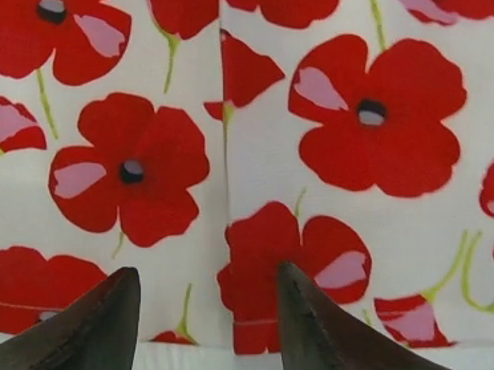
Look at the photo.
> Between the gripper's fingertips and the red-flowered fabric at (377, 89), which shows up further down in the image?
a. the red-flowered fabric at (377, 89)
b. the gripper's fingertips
b
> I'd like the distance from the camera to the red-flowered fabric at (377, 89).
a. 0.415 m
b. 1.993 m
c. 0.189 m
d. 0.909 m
c
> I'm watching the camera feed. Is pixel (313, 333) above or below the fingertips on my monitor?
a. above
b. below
b
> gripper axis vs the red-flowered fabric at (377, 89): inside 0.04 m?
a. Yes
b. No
b
